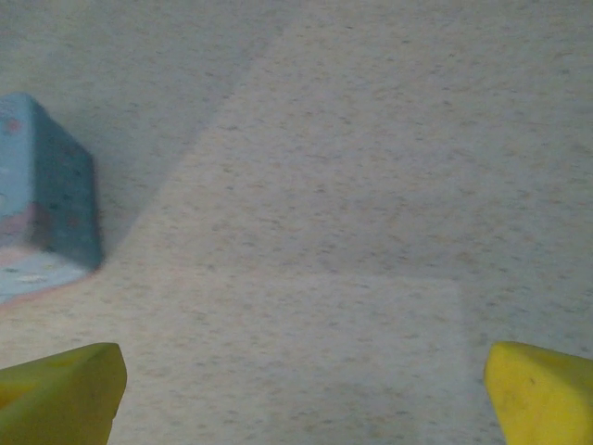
**Question:** Distance from camera: which is greater, the box near (42, 219) or the spot at pixel (383, 204)?
**Answer:** The more distant is the spot at pixel (383, 204).

**Question:** Between the spot at pixel (202, 111) and the spot at pixel (499, 337), how far is it? A rough figure will do.
**Answer:** It's about 30 centimetres.

**Question:** Which has more distance from the camera: the spot at pixel (18, 216) or the spot at pixel (202, 111)?
**Answer:** I'd go with the spot at pixel (202, 111).

**Question:** depth of the spot at pixel (205, 226)
A rough figure will do.
**Answer:** Approximately 29 centimetres.

**Question:** Tell me the distance from the viewpoint to the spot at pixel (458, 91). A rough figure will do.
**Answer:** Depth: 31 centimetres.

**Question:** Order the spot at pixel (499, 337) and the spot at pixel (526, 167) by distance to the camera: which is closest?
**Answer:** Pretty sure it's the spot at pixel (499, 337).

